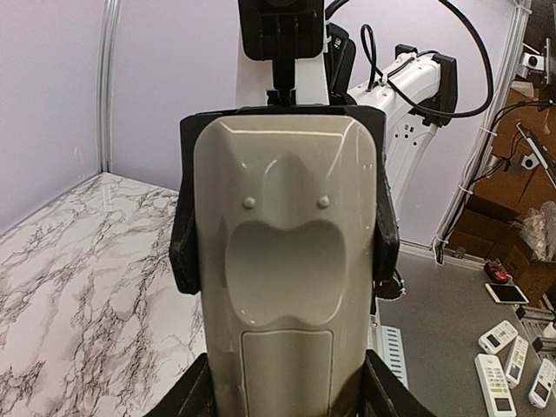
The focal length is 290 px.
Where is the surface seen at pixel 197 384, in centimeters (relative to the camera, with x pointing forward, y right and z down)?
(7.2, -2.4, 4.8)

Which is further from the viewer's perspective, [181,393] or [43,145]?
[43,145]

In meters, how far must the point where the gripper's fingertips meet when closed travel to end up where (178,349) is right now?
0.34

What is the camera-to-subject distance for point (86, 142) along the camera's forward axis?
69.8 centimetres

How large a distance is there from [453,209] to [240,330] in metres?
0.76

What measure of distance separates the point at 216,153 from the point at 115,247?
1.794 ft

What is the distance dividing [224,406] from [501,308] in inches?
29.84

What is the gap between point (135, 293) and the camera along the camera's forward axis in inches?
17.07

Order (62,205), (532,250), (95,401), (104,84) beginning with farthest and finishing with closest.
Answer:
(532,250) → (104,84) → (62,205) → (95,401)

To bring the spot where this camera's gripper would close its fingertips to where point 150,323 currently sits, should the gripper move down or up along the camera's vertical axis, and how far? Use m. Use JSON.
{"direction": "down", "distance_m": 0.111}

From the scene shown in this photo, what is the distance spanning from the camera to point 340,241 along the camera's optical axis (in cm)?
7.3

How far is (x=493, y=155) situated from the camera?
595 mm

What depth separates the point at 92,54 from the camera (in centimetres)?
60.5

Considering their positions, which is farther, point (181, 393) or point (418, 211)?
point (418, 211)

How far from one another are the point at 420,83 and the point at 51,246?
0.69 m

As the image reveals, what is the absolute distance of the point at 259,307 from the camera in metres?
0.07

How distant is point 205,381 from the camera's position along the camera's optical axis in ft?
0.26

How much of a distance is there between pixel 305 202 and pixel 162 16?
79.7cm

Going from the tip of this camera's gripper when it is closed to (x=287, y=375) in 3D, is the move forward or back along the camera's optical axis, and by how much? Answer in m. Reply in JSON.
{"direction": "back", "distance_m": 0.021}

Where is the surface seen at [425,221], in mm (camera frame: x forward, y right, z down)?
(725, 380, 19)

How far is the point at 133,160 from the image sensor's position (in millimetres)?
790

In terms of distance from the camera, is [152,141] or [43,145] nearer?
[43,145]

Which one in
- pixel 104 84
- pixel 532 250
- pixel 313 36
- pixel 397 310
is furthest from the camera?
pixel 532 250

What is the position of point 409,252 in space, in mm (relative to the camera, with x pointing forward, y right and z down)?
(714, 329, 98)

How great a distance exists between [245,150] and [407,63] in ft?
1.23

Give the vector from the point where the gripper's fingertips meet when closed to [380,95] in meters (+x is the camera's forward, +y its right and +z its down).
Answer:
(0.205, 0.108, -0.187)

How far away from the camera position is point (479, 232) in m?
1.78
